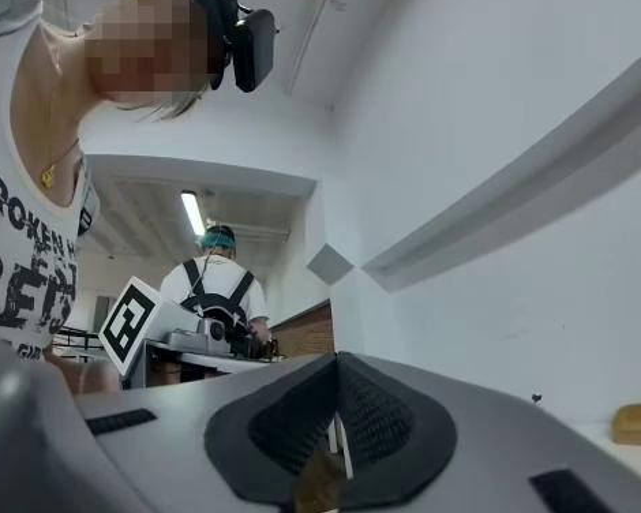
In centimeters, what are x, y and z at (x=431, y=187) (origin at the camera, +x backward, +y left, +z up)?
(-67.3, -40.7, 25.5)

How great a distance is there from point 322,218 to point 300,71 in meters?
1.47

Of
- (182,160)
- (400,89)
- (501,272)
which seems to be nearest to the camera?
(501,272)

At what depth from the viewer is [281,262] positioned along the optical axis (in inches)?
157.03

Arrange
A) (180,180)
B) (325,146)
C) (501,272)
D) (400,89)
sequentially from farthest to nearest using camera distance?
(325,146), (180,180), (400,89), (501,272)

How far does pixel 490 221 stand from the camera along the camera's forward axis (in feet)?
1.89

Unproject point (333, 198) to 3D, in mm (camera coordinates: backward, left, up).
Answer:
(-1286, -80, 372)

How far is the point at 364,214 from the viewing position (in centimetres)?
112.4

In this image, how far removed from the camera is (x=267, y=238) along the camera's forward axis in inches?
142.45

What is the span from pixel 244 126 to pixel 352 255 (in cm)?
131.9

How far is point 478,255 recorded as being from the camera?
617 mm

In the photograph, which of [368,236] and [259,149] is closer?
[368,236]

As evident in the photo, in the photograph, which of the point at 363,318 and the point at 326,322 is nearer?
the point at 363,318

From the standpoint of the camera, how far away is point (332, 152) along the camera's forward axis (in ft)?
5.23

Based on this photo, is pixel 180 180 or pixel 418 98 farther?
pixel 180 180

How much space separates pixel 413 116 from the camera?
764 millimetres

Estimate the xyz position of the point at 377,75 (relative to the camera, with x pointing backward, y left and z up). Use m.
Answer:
(-1.070, -0.355, 1.209)

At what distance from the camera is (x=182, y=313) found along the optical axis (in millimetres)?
174

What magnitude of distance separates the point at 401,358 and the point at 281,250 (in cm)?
347.0

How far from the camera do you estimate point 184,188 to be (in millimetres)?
2515

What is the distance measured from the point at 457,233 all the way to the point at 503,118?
44.8cm

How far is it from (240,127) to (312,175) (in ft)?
2.32

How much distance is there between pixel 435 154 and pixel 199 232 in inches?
141.64
